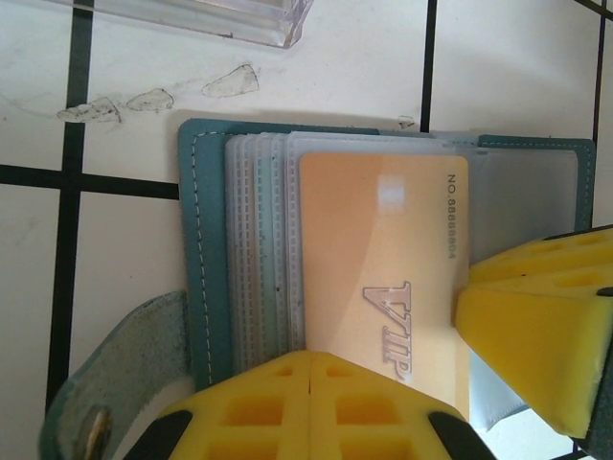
How far forward is the tan VIP card at pixel (x=383, y=259), measured from the fingertips along where the gripper points, in mm? Number only.
19

My camera shows the tan VIP card at pixel (x=383, y=259); should I move up or down in this frame to point straight at it?
up

how much do we shift the wrist sideways to center the fingers on the metal snap at pixel (x=96, y=407)
Use mm.
left by 41

To center the gripper on the tan VIP card at pixel (x=383, y=259), go left or right?
right

Where along the depth axis is the metal snap at pixel (x=96, y=407), counting from the camera, in mm? Number only.
71

